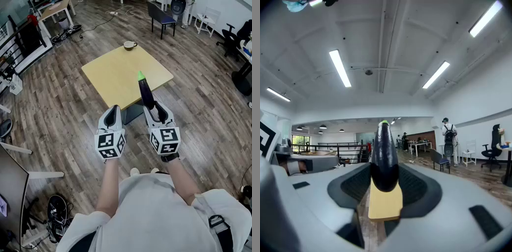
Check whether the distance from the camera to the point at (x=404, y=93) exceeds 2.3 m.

yes

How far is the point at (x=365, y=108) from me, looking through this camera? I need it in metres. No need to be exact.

3.4 m

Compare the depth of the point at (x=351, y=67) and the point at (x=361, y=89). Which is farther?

the point at (x=361, y=89)

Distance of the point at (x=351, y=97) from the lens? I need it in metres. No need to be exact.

3.4 m

